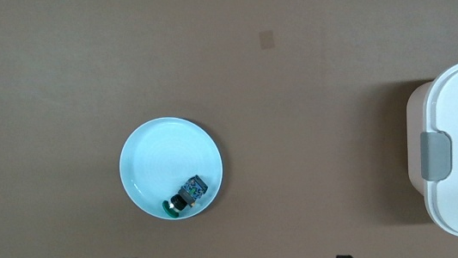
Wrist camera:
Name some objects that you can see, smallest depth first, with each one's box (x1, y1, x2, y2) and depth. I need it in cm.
1. small black toy figure: [162, 175, 208, 218]; 58.3 cm
2. light blue plate: [119, 117, 223, 220]; 60.3 cm

